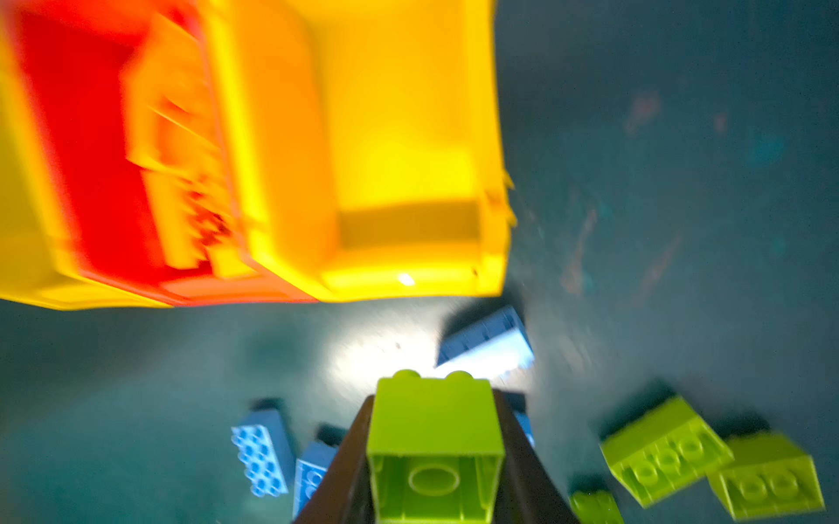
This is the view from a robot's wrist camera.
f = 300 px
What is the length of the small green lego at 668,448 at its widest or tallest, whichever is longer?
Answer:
That's around 6.4 centimeters.
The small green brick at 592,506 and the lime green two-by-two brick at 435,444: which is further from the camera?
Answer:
The small green brick sits farther back.
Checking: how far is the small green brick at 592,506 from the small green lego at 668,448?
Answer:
Around 7.2 centimeters, point to point.
